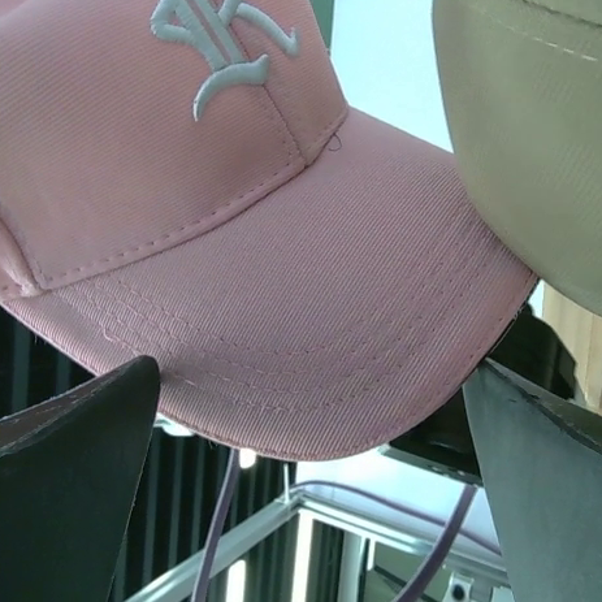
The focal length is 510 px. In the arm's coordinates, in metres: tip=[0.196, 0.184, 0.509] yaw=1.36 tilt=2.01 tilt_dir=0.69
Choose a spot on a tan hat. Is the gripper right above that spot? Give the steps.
Tan hat: pixel (590, 89)
Spot straight below the gripper: (379, 380)
Error right in the image ≈ -0.021 m (measured parallel to the ground, though from here the point appears right of the landing spot)
Error up in the image ≈ -0.070 m (measured parallel to the ground, though from here the point appears above the landing spot)
Image right, in the arm's axes = (cos(yaw), sin(yaw)) = (cos(1.36), sin(1.36)) = (0.209, 0.978)
Image up, in the arm's axes = (-sin(yaw), cos(yaw)) = (-0.978, 0.209)
Move = error right × image right + error up × image up = -0.021 × (0.209, 0.978) + (-0.070) × (-0.978, 0.209) = (0.064, -0.035) m
Target = tip + move = (0.196, 0.184) + (0.064, -0.035) = (0.260, 0.149) m
Distance to move = √(0.064² + (-0.035)²) = 0.073 m
Lined up (within 0.02 m)? 0.073 ≥ 0.02, so no
